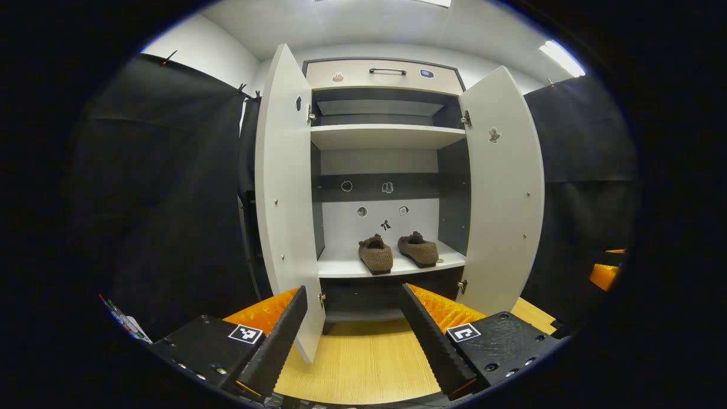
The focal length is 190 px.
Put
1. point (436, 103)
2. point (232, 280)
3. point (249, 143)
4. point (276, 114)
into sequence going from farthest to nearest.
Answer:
point (249, 143), point (232, 280), point (436, 103), point (276, 114)

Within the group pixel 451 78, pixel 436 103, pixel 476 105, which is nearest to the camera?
pixel 476 105

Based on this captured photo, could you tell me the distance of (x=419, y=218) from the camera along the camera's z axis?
81.9 cm

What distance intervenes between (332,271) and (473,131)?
2.075 feet

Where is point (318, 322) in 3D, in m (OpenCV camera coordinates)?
(-0.125, 0.378, 0.429)

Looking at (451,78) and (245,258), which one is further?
(245,258)

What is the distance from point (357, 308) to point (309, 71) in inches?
36.23

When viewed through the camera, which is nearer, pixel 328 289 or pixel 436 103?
pixel 436 103

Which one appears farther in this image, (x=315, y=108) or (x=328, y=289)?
(x=328, y=289)

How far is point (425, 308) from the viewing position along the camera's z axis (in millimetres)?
101

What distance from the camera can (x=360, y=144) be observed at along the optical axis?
702 mm

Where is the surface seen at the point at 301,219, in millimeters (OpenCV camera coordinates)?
(-136, 39, 402)

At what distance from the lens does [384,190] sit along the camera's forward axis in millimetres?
804

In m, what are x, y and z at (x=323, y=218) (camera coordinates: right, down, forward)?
(-0.168, 0.069, 0.792)

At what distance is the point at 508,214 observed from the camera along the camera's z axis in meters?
0.347

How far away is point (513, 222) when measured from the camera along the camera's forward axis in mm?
327

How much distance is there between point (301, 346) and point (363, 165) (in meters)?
0.747

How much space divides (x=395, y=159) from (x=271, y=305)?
78.8 centimetres

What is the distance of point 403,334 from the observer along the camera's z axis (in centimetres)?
52.4

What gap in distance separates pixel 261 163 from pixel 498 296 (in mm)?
591

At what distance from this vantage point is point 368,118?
2.444 feet

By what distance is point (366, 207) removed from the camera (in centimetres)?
80.4

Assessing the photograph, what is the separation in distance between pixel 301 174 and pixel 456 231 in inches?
22.54
